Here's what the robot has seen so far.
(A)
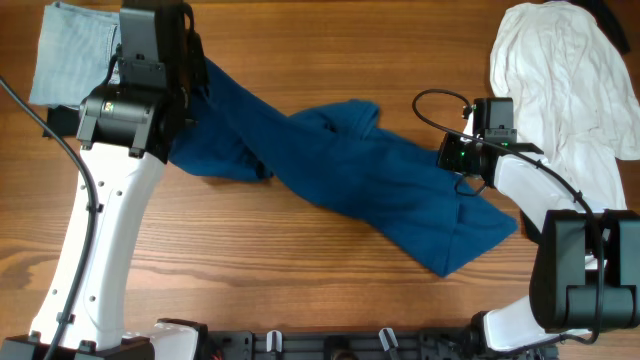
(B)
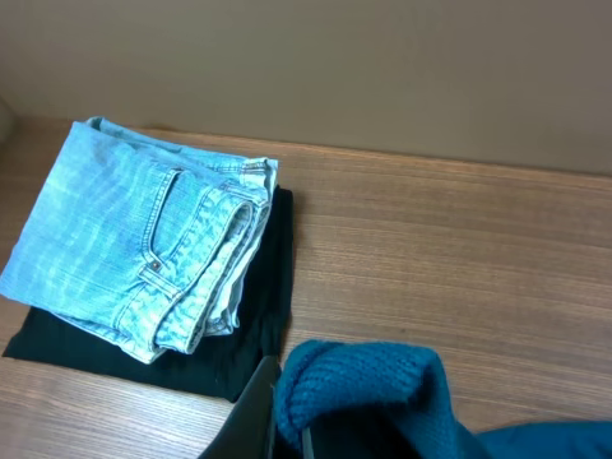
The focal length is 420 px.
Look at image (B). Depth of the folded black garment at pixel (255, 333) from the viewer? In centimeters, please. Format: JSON {"value_cm": 40.8}
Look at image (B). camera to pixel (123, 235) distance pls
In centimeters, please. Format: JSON {"value_cm": 42.1}
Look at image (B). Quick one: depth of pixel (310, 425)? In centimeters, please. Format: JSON {"value_cm": 6.3}
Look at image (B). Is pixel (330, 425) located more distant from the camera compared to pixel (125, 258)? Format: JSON {"value": false}
